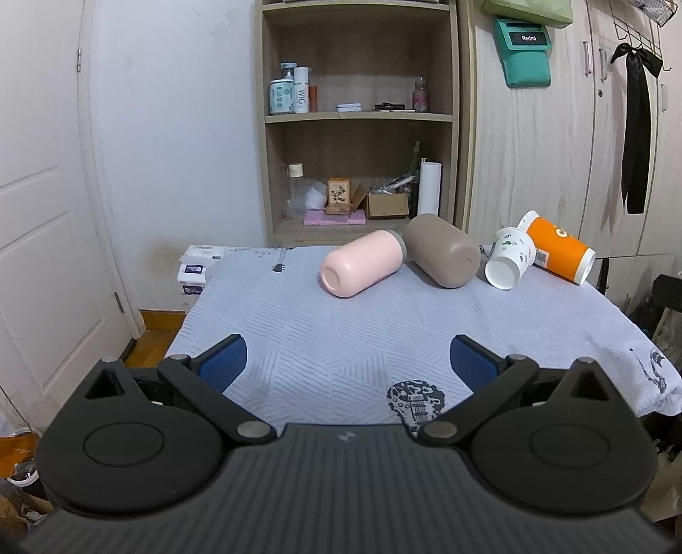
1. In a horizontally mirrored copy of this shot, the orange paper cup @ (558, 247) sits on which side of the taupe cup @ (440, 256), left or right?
Left
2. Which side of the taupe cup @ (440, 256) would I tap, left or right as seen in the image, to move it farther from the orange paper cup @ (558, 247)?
Right
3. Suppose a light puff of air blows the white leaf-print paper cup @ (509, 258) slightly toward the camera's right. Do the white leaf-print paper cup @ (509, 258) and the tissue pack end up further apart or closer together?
Further apart
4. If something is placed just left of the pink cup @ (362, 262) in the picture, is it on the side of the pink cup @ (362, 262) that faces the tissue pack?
Yes
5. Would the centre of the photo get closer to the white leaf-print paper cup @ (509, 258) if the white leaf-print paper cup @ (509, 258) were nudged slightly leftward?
Yes
